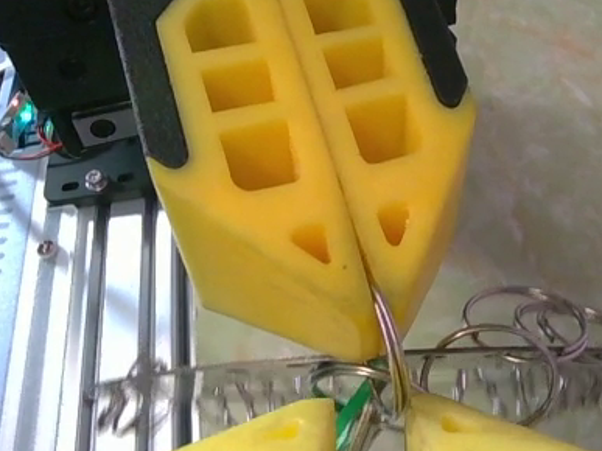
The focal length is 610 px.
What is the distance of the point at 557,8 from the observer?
0.443 metres

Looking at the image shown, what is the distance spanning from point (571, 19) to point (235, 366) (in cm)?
35.0

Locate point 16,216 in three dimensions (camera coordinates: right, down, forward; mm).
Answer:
(-178, -6, 397)

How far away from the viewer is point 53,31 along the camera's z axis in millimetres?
123

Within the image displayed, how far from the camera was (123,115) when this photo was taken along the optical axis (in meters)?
0.149

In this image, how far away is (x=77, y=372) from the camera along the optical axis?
0.339 m

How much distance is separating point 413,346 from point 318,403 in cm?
24.4

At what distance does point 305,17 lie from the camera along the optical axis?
0.097m

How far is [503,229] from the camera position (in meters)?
0.350

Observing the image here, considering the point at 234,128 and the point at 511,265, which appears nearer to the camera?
the point at 234,128

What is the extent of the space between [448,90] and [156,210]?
1.040 ft

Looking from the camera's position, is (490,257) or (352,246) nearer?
(352,246)

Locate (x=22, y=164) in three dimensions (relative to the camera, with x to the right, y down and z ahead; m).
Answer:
(-0.184, -0.042, 0.419)

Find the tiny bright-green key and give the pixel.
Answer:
[352,414]

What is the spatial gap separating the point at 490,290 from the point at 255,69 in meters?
0.267

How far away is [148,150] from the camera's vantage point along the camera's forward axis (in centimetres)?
8.9

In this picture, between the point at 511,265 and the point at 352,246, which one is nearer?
the point at 352,246

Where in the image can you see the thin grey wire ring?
(386, 336)

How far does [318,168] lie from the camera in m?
0.088
